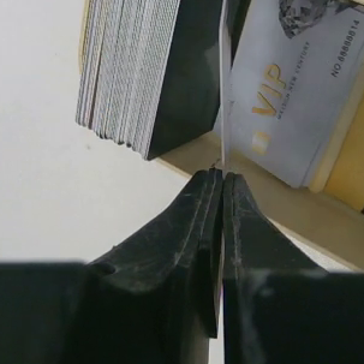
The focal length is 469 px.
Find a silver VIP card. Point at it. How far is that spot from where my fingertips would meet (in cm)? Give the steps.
Where the fingertips would meet: pixel (218, 174), depth ≈ 15.0 cm
Silver VIP card: pixel (303, 81), depth ≈ 20.0 cm
Ahead = object depth - fingertip depth = 20.0 - 15.0 = 5.0 cm
Right of the fingertips ≈ 3.5 cm
Down from the fingertips ≈ -3.4 cm
Straight-line distance = √(ahead² + right² + down²) = √(5.0² + 3.5² + (-3.4)²) = 7.0 cm
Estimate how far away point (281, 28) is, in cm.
19.6
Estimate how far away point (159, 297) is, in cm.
4.4
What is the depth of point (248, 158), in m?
0.227
